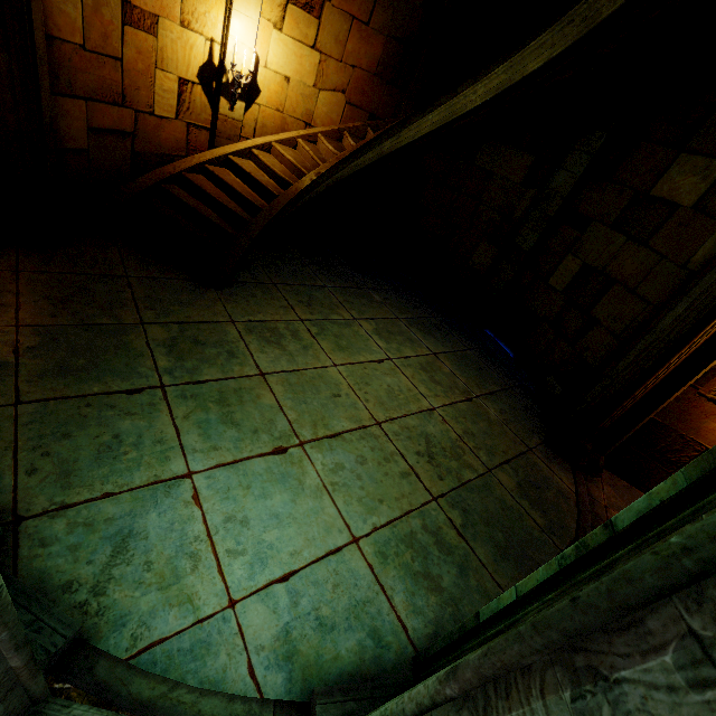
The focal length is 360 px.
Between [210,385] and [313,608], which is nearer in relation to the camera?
[313,608]

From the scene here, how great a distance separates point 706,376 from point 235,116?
28.5 ft

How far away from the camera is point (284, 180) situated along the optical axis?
617 cm

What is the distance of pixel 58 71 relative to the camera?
4574 millimetres

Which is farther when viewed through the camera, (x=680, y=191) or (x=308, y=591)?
(x=680, y=191)

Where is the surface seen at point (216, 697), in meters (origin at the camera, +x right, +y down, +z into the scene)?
(-0.84, 2.02, 2.13)

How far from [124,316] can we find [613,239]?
754cm

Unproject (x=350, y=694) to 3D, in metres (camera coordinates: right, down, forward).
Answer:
(-0.05, 2.16, 2.30)

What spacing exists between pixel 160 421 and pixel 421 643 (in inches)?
117

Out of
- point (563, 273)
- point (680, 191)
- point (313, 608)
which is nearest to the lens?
point (313, 608)

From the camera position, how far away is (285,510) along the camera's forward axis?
3.22 meters

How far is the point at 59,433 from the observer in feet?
9.89

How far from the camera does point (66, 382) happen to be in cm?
341

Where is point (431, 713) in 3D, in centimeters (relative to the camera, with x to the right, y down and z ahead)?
(24, 117, 118)

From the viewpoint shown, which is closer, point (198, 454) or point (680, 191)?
point (198, 454)

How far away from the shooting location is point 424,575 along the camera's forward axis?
10.6 ft

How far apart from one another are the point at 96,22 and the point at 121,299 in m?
3.68

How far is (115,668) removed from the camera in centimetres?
207

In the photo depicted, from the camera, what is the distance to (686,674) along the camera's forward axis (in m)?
0.62

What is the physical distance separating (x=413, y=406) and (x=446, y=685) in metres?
4.05

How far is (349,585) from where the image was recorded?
2.92m

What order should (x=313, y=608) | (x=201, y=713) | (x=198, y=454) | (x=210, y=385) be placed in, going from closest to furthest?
(x=201, y=713), (x=313, y=608), (x=198, y=454), (x=210, y=385)

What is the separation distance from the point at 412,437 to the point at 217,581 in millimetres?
2690
